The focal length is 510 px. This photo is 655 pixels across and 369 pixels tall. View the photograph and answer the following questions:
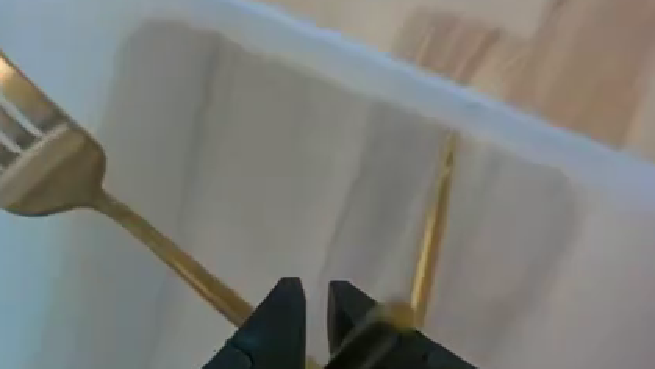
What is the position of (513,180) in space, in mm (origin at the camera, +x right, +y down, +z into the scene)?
(64, -1, 186)

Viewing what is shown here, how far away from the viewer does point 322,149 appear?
0.176 meters

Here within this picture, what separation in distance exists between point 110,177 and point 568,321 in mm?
178

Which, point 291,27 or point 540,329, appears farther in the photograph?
point 540,329

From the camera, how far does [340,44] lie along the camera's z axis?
0.169 metres

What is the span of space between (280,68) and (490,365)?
0.137m

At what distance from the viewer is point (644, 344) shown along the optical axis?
20.7cm

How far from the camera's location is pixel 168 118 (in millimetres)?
168

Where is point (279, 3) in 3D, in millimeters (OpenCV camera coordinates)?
(-16, -57, 163)

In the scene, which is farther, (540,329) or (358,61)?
(540,329)

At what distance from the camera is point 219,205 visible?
176 millimetres

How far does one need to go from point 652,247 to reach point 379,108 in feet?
0.377

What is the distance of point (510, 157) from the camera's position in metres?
0.184

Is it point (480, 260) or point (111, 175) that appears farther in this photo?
point (480, 260)

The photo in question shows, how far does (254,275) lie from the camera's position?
18.3cm

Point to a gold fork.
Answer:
(33, 161)

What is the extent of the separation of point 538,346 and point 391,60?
0.403 feet

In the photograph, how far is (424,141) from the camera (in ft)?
0.587
